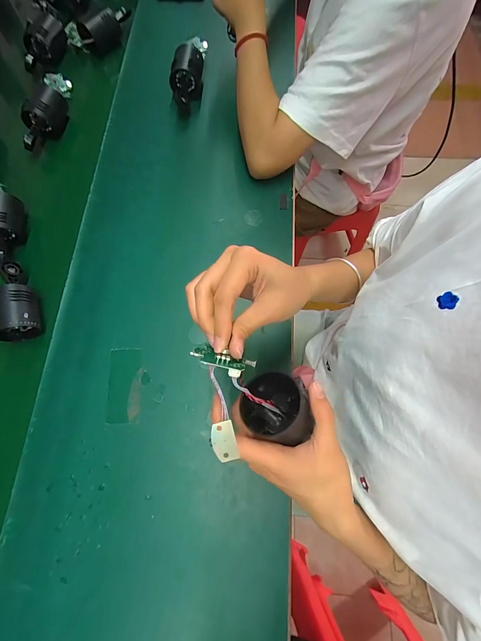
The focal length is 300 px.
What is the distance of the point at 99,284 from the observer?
1.488ft

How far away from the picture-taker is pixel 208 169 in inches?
21.29

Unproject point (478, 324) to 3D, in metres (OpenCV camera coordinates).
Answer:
(0.161, 0.003, 0.201)

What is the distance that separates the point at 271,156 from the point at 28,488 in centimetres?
57.6

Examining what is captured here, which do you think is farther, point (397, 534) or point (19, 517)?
point (19, 517)

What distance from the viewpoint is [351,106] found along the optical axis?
44.0cm

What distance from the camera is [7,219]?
0.456 meters

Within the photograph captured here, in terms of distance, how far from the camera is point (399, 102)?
19.64 inches

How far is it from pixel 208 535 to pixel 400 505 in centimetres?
23.5

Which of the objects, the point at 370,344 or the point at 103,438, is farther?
the point at 103,438

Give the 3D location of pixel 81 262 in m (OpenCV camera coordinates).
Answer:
(-0.250, -0.091, 0.466)

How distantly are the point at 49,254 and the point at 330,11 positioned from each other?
630mm

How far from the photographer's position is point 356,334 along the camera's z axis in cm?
29.5

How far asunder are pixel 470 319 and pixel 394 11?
41.2 centimetres

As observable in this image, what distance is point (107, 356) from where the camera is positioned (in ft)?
1.381

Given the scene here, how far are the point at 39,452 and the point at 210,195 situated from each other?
462mm

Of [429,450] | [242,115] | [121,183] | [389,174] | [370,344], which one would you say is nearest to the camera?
[429,450]

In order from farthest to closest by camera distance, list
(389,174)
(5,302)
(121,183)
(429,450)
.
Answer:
(389,174), (121,183), (5,302), (429,450)

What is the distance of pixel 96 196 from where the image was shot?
50.7cm

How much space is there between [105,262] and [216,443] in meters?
0.375

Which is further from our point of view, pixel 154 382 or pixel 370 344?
pixel 154 382

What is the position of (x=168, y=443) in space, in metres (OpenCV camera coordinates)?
(-0.095, 0.161, 0.387)

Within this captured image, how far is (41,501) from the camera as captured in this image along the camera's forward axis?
0.368m
